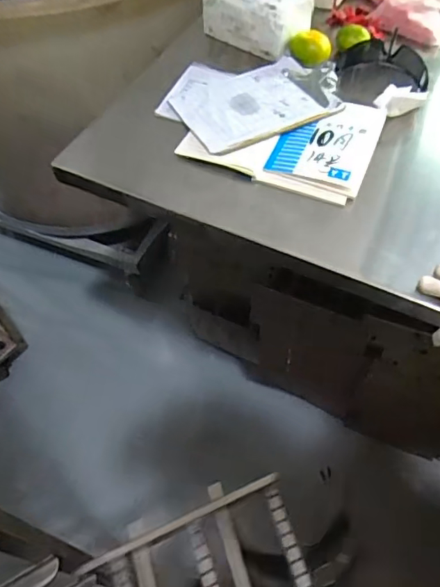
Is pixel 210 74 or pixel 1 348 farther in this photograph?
pixel 1 348

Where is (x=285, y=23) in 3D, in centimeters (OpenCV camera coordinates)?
(10.2, -41.3, 75.4)

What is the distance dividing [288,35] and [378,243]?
563 millimetres

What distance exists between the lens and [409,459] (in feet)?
4.023

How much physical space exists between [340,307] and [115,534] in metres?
0.776

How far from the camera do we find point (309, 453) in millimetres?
1259

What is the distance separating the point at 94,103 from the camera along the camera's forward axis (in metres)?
1.089

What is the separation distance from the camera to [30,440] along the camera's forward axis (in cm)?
130.4

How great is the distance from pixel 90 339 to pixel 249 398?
0.465 metres

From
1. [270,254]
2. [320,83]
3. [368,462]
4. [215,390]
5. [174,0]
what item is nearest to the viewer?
[270,254]

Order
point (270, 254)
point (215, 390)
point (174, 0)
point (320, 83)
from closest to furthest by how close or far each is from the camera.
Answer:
point (270, 254), point (320, 83), point (174, 0), point (215, 390)

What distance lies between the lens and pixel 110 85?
1.064 meters

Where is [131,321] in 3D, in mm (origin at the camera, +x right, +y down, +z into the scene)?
(-241, 75, 1461)

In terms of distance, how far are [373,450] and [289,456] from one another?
20.5 centimetres

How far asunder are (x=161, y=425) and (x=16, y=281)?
0.615 meters

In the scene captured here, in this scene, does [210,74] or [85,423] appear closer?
[210,74]

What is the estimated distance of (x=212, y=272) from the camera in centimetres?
105.7

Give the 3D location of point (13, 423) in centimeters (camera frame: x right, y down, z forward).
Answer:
(-49.8, 31.5, 132.5)

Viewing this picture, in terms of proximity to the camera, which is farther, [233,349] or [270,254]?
[233,349]

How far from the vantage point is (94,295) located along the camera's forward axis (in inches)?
59.78

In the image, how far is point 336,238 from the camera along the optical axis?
3.772 ft

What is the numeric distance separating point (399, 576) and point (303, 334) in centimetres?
63.7

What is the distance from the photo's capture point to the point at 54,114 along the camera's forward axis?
1.090 m
